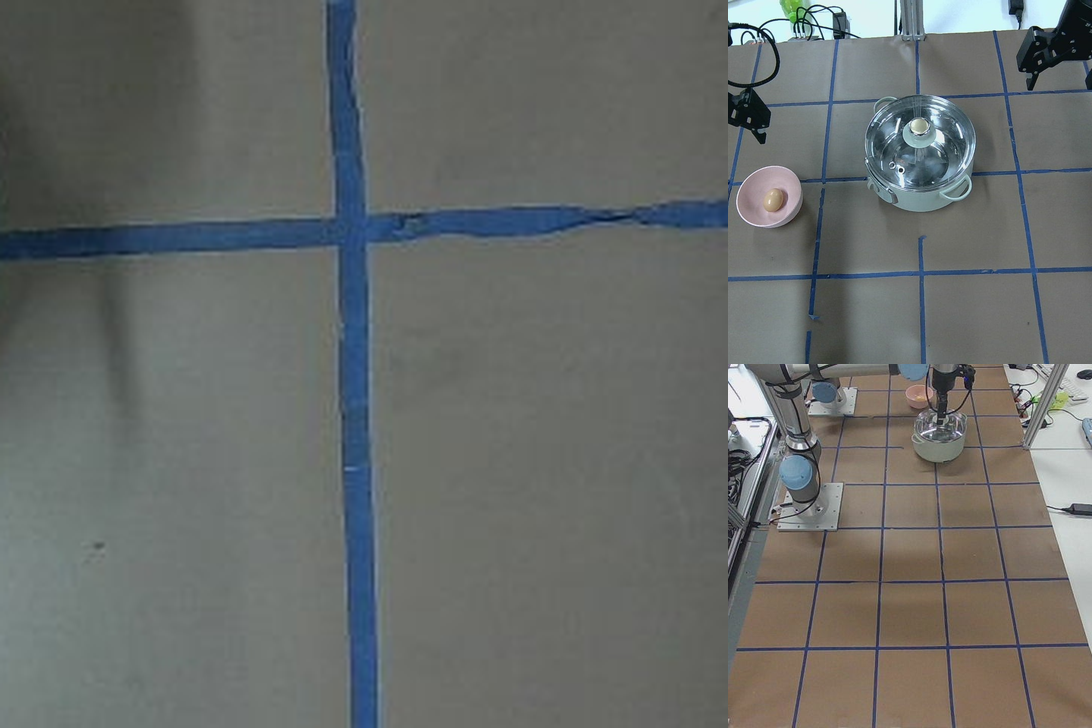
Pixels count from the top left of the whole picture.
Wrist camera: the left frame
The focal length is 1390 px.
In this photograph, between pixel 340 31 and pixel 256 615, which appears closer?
pixel 340 31

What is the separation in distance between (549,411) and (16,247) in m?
0.193

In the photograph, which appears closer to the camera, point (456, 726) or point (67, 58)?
point (67, 58)

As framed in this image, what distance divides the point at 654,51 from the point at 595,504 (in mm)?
157

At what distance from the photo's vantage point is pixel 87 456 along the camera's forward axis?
0.486 m

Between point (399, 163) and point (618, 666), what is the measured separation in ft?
0.647

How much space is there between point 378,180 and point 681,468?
0.480 feet

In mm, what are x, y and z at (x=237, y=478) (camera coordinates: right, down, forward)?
(-44, 40, 491)

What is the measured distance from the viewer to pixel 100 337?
47.6 cm

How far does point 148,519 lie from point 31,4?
0.182 metres

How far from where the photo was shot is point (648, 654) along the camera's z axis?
1.687 ft

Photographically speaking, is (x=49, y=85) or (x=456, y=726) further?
(x=456, y=726)

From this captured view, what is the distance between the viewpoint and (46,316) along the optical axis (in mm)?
473

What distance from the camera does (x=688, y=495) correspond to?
50.2 centimetres

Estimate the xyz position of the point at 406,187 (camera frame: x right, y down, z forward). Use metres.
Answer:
(0.014, -0.060, 0.472)

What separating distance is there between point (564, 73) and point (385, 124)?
62mm

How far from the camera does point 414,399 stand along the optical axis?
488mm

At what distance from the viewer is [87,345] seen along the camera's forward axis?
47.7cm

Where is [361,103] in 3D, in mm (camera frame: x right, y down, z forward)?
(-1, -87, 465)

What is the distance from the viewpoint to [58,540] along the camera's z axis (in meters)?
0.492

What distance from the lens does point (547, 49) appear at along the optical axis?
0.464 meters
